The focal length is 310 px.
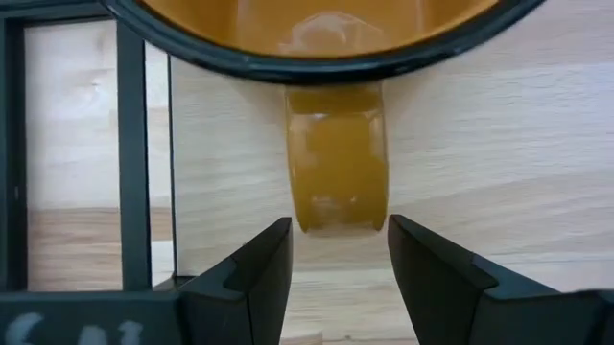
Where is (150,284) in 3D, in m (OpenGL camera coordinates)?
(-0.061, -0.041, -0.117)

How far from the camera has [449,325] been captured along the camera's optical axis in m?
0.068

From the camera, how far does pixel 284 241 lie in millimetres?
86

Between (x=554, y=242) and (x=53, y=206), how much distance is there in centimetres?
40.5

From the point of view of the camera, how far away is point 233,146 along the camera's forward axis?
0.476 feet

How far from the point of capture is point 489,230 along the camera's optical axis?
0.136 metres

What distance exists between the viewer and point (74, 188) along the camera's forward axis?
0.308 metres

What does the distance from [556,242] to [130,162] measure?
17.9 centimetres

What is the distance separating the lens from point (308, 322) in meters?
0.285

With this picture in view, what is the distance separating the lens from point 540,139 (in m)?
0.136

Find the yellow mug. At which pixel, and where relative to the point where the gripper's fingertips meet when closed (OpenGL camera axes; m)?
(335, 168), offset (-0.003, 0.021, 0.024)

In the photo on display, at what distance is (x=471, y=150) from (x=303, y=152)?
90mm

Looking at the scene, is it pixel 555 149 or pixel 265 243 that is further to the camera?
pixel 555 149

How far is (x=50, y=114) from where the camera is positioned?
315 millimetres

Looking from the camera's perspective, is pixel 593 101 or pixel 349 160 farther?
pixel 593 101

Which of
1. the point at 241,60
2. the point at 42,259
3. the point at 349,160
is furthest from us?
the point at 42,259

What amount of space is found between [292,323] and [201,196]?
19.3 centimetres

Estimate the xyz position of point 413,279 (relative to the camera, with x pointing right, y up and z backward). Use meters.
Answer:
(0.028, -0.028, -0.085)
